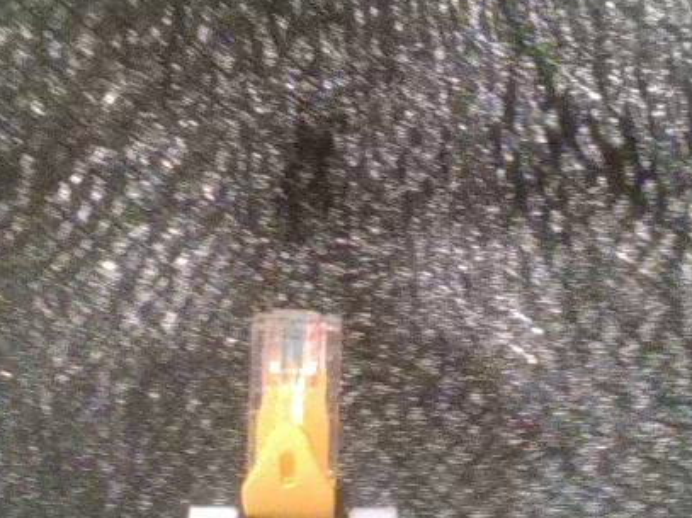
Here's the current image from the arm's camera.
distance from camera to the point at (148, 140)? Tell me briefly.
The depth is 353 millimeters.

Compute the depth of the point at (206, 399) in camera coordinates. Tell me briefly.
Somewhere near 344 millimeters.

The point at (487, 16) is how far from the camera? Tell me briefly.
It's roughly 350 millimeters from the lens.

